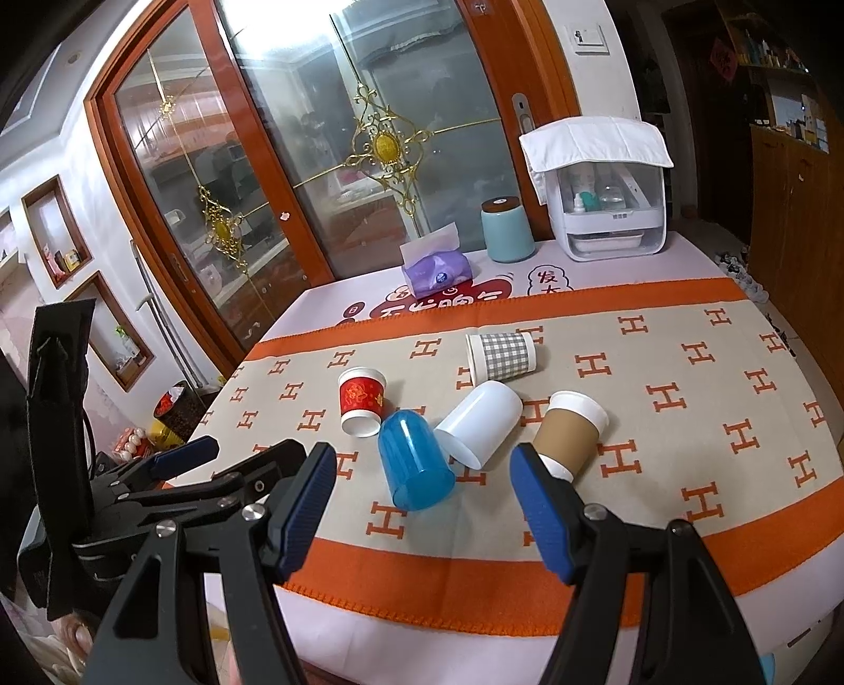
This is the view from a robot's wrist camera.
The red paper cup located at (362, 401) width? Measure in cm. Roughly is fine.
I'd estimate 6 centimeters.

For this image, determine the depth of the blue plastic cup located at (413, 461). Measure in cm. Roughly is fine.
31 centimeters or so.

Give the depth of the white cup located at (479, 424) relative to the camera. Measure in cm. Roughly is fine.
Approximately 34 centimeters.

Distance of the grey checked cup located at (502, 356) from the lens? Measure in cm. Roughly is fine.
I'd estimate 40 centimeters.

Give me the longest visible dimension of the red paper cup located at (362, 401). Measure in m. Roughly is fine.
About 0.10 meters, I think.

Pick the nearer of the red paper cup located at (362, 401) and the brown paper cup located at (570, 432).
That would be the brown paper cup.

